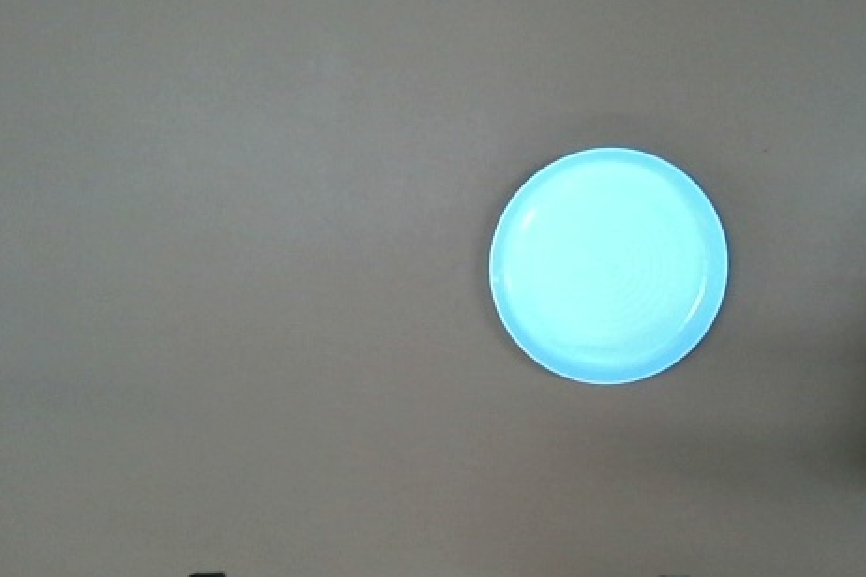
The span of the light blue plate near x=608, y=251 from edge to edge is 185 millimetres.
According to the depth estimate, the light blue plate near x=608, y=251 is 583 millimetres from the camera.
